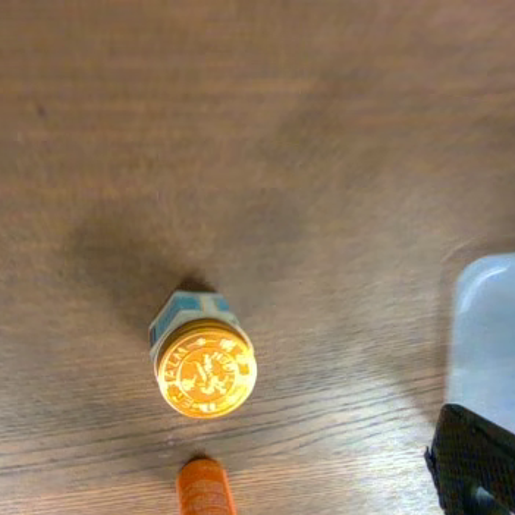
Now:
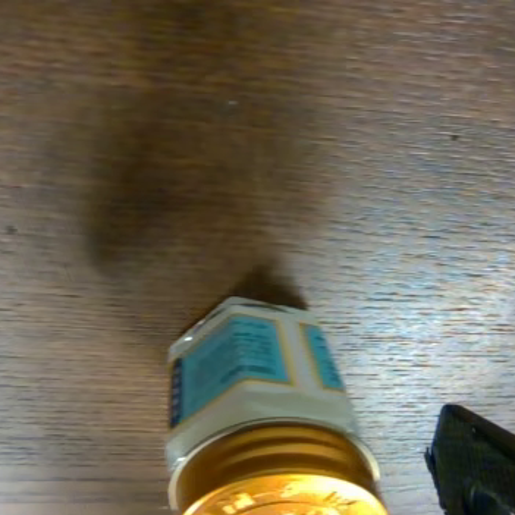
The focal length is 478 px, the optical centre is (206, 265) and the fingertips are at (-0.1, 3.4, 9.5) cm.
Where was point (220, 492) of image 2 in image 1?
[175, 347]
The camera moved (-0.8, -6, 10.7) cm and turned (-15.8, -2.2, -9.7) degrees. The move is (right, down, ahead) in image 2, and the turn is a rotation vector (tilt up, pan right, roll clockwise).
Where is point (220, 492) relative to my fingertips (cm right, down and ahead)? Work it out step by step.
Match in image 1: (175, 347)
Lens distortion: small
Without the rotation = (175, 347) rotated by (15.8, 2.2, 9.7) degrees = (191, 210)
Shift in y = 210 - 492 = -282 px
Pixels from centre = 210 - 265 = -55 px
Depth = (focal length * move down - pixels from centre * move ahead) / shift = (478 * (-6) - (-55) * 10.7) / (-282) = (-2868 - (-588.5)) / (-282) = -2279.5 / (-282) = 8.1 cm
Right of the camera = (x - centre x) * depth / focal length = (220 - 206) * 8.1 / 478 = 0.2 cm
Down from the camera = (y - centre y) * depth / focal length = (492 - 265) * 8.1 / 478 = 3.8 cm
Offset = (right, down, depth) - fingertips = (0.2, 3.8, 8.1) - (-0.1, 3.4, 9.5) = (0.3, 0.4, -1.4) cm
Between the fingers? yes
